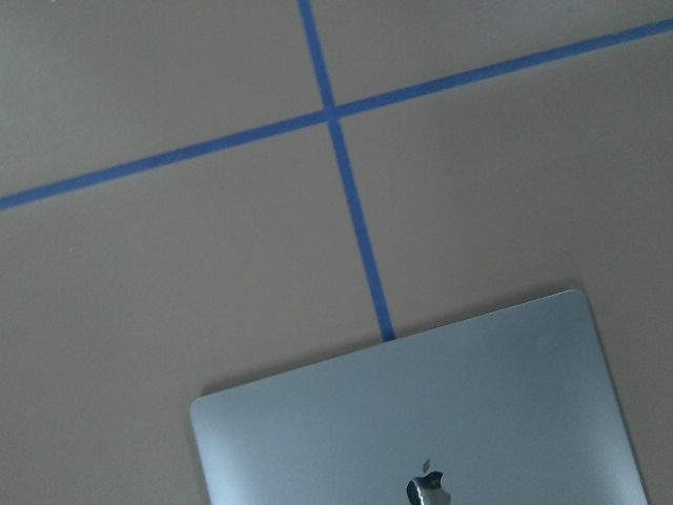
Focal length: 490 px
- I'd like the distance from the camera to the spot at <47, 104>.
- 383 mm.
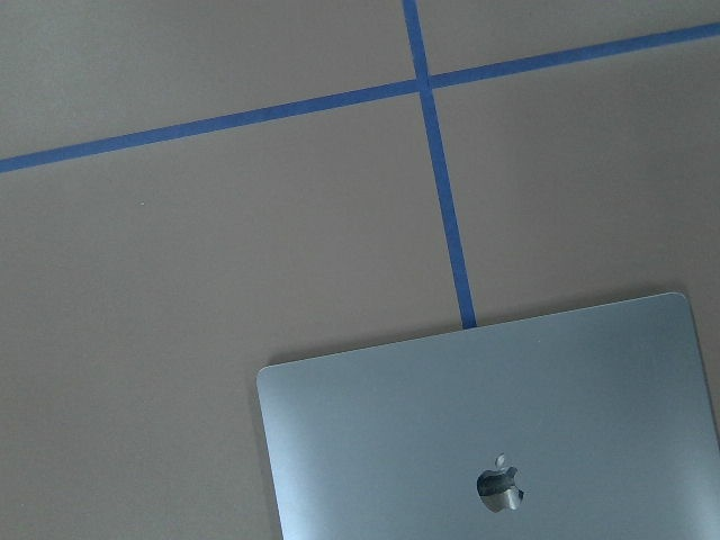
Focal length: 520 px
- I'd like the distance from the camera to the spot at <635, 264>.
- 369 mm.
